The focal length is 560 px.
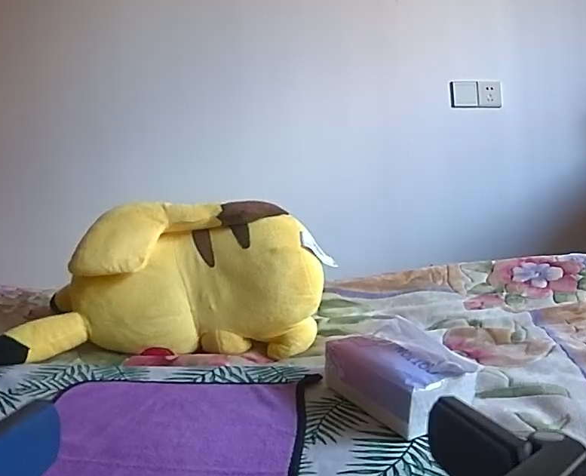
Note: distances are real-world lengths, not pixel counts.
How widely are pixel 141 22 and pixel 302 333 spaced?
1401mm

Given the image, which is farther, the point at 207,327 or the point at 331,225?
the point at 331,225

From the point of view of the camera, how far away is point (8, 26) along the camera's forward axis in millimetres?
1789

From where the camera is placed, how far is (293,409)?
0.571 metres

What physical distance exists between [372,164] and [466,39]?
20.89 inches

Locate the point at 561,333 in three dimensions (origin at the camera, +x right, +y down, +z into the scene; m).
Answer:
(0.419, 0.141, 0.788)

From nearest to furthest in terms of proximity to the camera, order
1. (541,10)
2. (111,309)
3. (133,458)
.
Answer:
(133,458) < (111,309) < (541,10)

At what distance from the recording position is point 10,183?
6.225ft

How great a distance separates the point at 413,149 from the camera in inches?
70.06

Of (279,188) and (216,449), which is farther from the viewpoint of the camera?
(279,188)

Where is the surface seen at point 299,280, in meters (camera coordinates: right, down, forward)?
(0.009, 0.061, 0.792)

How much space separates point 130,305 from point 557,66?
1605mm

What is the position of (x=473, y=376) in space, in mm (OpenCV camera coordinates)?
(182, 136, 529)

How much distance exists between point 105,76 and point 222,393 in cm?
151.4

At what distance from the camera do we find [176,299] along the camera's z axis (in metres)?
0.792

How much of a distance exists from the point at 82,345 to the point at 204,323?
0.651ft

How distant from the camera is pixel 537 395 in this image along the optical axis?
59.8 centimetres

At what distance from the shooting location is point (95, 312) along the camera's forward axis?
777mm

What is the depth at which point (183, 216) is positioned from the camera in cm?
82.6

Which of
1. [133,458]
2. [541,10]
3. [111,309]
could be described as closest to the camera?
[133,458]

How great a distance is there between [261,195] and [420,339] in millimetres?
1326

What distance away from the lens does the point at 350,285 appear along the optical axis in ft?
3.427

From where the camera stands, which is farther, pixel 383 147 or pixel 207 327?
pixel 383 147
